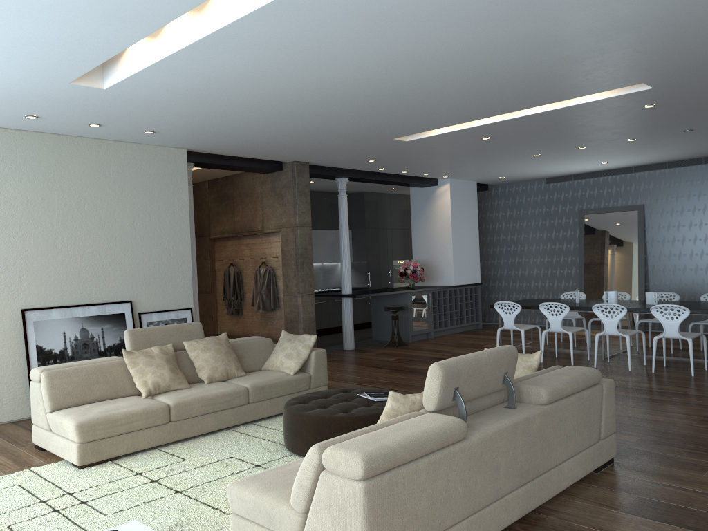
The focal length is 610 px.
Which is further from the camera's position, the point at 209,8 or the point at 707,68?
the point at 707,68

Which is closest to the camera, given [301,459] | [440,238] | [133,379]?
[301,459]

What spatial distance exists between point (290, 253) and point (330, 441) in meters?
6.54

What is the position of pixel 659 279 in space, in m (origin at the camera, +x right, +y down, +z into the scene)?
(5.44, 0.25, 10.90)

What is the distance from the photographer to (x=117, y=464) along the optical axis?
4.66 meters

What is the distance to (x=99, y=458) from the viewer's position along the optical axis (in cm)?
466

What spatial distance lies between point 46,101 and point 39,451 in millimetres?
3006

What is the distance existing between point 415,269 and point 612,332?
4.22 metres

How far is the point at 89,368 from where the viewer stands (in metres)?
5.26

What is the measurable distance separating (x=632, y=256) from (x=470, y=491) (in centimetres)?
935

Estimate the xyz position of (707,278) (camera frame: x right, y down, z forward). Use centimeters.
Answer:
(598, 22, 1036)

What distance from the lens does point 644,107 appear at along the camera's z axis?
6500mm

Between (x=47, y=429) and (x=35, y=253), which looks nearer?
(x=47, y=429)

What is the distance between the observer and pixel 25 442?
544 cm

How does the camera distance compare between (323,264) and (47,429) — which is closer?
(47,429)

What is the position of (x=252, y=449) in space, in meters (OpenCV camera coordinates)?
(-0.81, 1.47, 4.89)

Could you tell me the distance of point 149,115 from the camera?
6.01 meters

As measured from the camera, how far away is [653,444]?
184 inches

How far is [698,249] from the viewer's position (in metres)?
10.4

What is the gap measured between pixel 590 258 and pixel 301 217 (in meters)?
5.90

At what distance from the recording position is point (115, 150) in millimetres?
7080

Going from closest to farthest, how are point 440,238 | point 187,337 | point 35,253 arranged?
point 187,337, point 35,253, point 440,238

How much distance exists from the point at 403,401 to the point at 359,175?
7.50m
